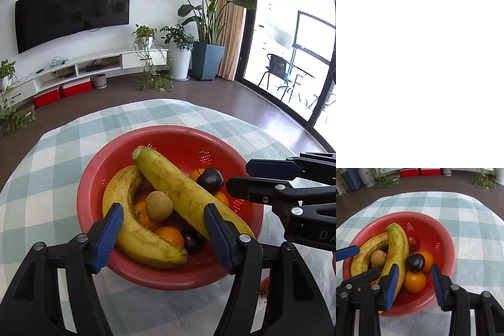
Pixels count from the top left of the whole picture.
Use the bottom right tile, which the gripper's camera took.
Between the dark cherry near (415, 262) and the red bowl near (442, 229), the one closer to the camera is the dark cherry.
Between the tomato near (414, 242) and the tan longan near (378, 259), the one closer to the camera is the tan longan.
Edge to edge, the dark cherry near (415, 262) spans 2.8 centimetres.
